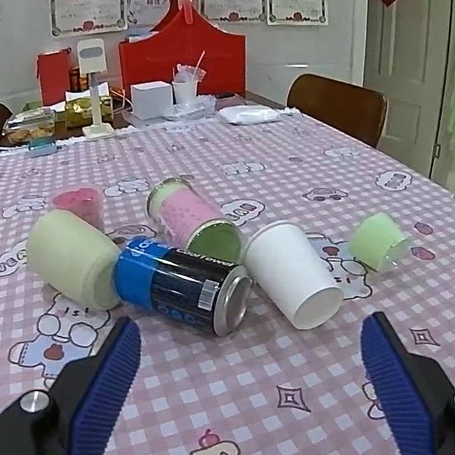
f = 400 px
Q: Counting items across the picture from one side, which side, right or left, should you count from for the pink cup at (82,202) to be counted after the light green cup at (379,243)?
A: right
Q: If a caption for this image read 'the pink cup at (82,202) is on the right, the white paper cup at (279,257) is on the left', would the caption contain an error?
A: yes
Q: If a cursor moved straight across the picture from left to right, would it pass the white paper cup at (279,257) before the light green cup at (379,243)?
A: yes
